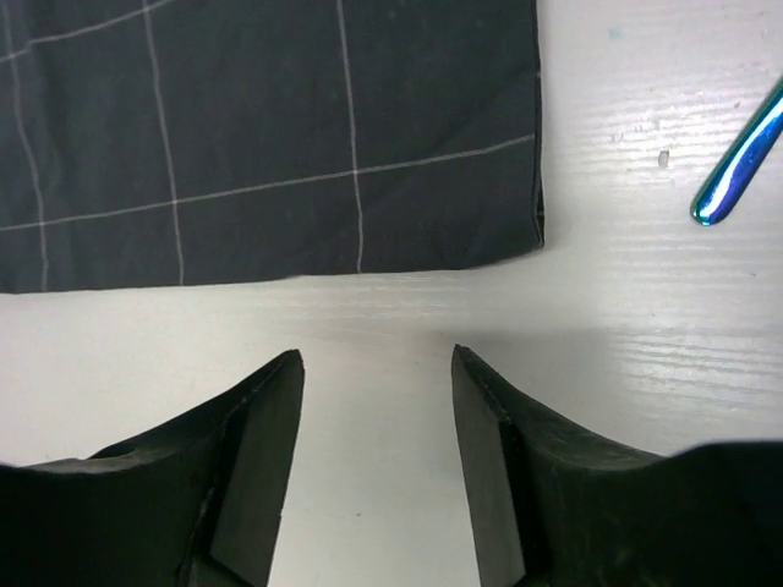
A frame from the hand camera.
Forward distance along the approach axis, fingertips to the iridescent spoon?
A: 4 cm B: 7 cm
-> A
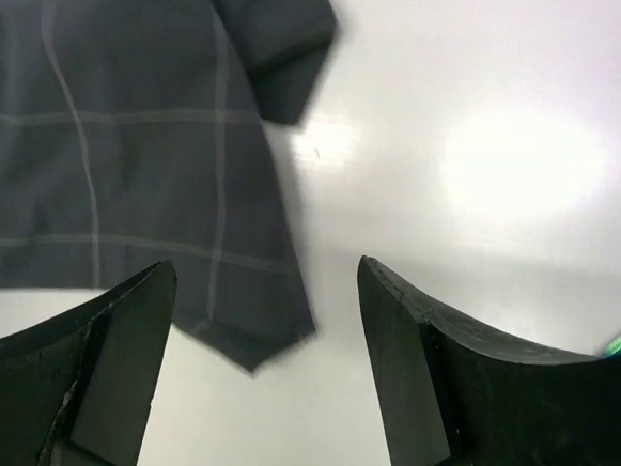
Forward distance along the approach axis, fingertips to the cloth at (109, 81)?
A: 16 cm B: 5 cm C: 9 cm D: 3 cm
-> A
